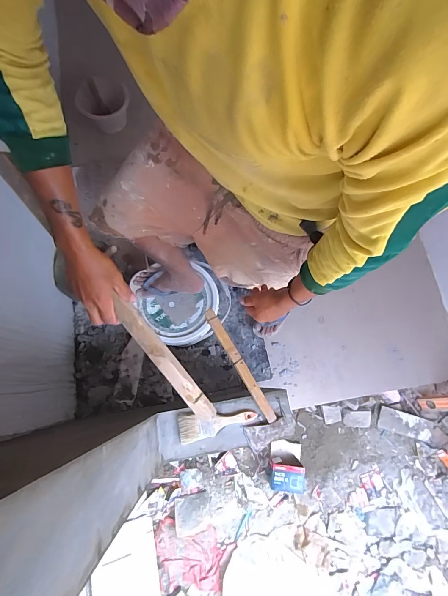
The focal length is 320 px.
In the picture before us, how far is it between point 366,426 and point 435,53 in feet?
5.142

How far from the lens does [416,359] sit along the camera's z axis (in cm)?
146.4

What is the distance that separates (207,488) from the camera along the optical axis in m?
1.372

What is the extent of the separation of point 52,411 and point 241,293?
862 mm

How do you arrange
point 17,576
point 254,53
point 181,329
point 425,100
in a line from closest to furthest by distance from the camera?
point 425,100 < point 254,53 < point 17,576 < point 181,329

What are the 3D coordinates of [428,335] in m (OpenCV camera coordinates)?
(0.937, 0.172, 1.486)

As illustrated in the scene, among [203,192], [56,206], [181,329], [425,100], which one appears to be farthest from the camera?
[181,329]

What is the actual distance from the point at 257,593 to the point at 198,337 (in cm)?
107.0

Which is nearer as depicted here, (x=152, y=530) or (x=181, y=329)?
(x=181, y=329)

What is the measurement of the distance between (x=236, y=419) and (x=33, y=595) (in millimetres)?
625

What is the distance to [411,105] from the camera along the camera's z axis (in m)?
0.136

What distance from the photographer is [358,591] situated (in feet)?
4.239

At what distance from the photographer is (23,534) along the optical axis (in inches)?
9.65

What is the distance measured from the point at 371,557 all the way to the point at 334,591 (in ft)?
0.650

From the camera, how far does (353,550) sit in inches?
52.30

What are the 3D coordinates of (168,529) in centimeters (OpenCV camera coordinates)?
(-22.6, 94.7, 132.5)

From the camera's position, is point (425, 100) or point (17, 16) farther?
point (17, 16)

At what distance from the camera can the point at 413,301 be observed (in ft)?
4.885

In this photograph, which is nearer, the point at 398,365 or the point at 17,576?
the point at 17,576

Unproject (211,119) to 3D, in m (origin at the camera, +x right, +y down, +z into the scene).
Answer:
(-0.009, -0.124, 0.225)

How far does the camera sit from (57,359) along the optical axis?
1204 mm

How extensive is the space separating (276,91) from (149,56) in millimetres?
109

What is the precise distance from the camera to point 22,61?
353 mm
